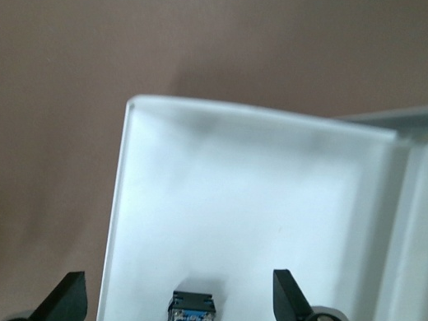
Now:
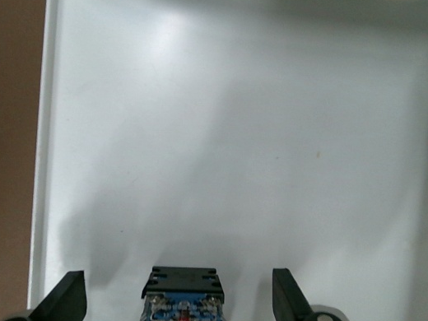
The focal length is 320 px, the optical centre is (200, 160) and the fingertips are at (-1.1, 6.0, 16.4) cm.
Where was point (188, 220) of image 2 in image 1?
[197, 264]
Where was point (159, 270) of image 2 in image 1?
[177, 293]
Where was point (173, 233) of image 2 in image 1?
[187, 271]
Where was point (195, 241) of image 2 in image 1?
[200, 277]
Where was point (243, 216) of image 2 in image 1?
[231, 264]
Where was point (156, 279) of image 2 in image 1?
[177, 301]
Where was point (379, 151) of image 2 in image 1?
[318, 229]
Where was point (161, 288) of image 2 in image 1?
[180, 307]
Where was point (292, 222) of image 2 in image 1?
[261, 269]
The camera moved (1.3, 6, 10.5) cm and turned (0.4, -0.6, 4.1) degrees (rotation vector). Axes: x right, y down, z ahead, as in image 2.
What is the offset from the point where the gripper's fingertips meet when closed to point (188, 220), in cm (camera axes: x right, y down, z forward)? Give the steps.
Match in image 1: (197, 264)
Lens distortion: small
With the camera's turn undone = (197, 264) rotated by (-0.4, 0.6, -4.1) degrees = (208, 266)
Parallax in y = 266 − 220 = 46 px
Pixels from centre = 266 − 160 = 106 px
Depth = (focal length × move down − pixels from centre × move ahead) / parallax = (320 × 6 − 106 × 10.5) / 46 = (1920 − 1113) / 46 = 807 / 46 = 17.5 cm
Right of the camera = (x − centre x) × depth / focal length = (188 − 200) × 17.5 / 320 = -0.7 cm
Down from the camera = (y − centre y) × depth / focal length = (220 − 160) × 17.5 / 320 = 3.3 cm
From the fingertips = (right, down, depth) − fingertips = (-0.7, 3.3, 17.5) − (-1.1, 6.0, 16.4) = (0.4, -2.7, 1.1) cm
Between the fingers? no
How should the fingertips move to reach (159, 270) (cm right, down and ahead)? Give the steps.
Match in image 1: (177, 293)
Lens distortion: small
With the camera's turn undone = (177, 293) rotated by (-0.4, 0.6, -4.1) degrees = (190, 297)
Parallax in x = 190 − 159 = 31 px
Pixels from centre = 190 − 200 = -10 px
Depth = (focal length × move right − pixels from centre × move ahead) / parallax = (320 × 1.3 − (-10) × 10.5) / 31 = (416 − (-105)) / 31 = 521 / 31 = 16.8 cm
Right of the camera = (x − centre x) × depth / focal length = (159 − 200) × 16.8 / 320 = -2.2 cm
Down from the camera = (y − centre y) × depth / focal length = (270 − 160) × 16.8 / 320 = 5.8 cm
From the fingertips = (right, down, depth) − fingertips = (-2.2, 5.8, 16.8) − (-1.1, 6.0, 16.4) = (-1.1, -0.2, 0.4) cm
Between the fingers? yes
